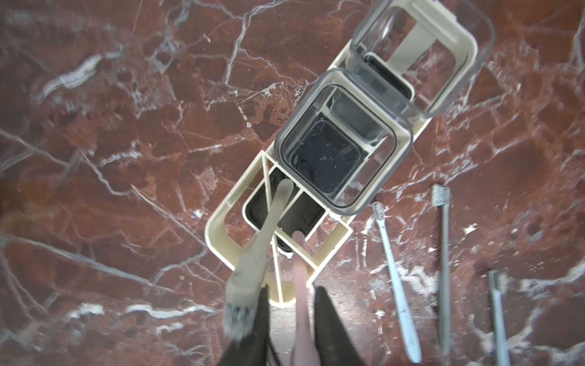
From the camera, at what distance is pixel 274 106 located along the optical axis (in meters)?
0.252

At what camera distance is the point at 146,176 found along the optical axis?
0.850 feet

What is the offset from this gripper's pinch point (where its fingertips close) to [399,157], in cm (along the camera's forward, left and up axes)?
(5.6, -7.9, 6.7)

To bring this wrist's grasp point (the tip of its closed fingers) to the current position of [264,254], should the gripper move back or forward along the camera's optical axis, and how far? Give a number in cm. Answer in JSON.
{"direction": "back", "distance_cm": 1.8}

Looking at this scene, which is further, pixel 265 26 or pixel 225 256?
pixel 265 26

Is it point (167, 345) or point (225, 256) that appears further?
point (167, 345)

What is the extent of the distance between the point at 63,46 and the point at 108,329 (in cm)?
34.4

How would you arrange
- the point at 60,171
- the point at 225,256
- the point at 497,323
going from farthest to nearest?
the point at 60,171
the point at 497,323
the point at 225,256

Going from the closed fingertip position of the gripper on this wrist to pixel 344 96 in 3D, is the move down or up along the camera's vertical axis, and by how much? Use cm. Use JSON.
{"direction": "up", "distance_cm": 11.4}

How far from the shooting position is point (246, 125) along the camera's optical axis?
253 millimetres

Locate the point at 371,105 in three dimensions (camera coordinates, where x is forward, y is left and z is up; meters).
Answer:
(0.155, -0.061, 0.054)

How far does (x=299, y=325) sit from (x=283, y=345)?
22.0 centimetres

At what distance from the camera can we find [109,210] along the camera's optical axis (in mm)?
261

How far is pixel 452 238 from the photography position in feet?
0.806

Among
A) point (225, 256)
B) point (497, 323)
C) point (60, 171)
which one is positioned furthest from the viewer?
point (60, 171)

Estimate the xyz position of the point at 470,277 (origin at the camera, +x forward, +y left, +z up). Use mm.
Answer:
(245, -215, -107)

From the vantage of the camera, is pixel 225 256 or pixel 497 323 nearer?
pixel 225 256

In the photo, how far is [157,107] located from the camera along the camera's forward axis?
257 mm

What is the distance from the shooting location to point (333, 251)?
14.2 centimetres

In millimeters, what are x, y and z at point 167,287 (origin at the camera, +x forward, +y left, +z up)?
(260, 157, -126)

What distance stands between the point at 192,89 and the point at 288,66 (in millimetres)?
122

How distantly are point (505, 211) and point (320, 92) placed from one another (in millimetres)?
266

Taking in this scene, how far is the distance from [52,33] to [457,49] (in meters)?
0.450

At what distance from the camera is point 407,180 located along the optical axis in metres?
0.247

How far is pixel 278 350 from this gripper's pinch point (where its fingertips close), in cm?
21.8

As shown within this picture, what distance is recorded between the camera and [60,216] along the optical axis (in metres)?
0.264

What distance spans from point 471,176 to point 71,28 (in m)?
0.524
